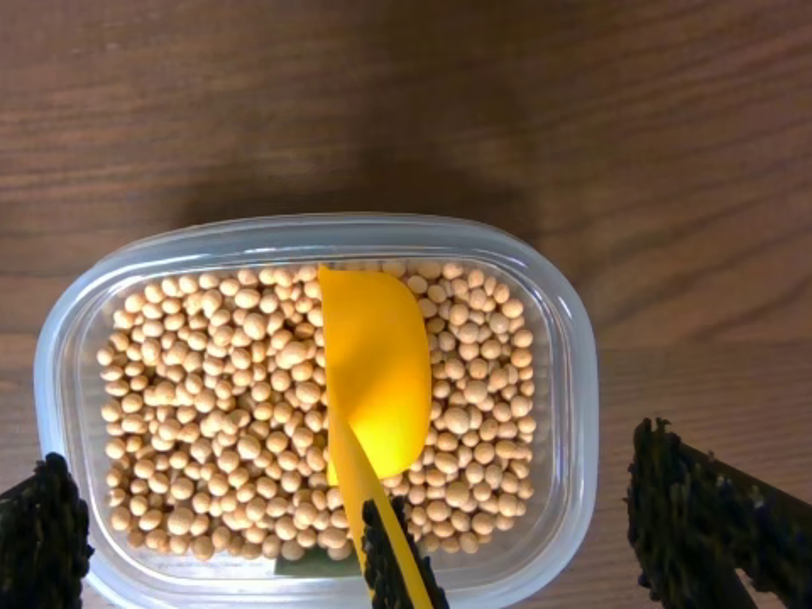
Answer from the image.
Depth aside, aligning with the yellow scoop needs a move of 0.010 m right and 0.002 m up.
The end effector points straight at the bowl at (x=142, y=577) after shifting 0.061 m left and 0.078 m down.
Depth-wise, along the approach, the bowl lies in front of the fingers by 0.047 m.
The remaining forward travel before the fingers are even with the yellow scoop is 0.061 m.
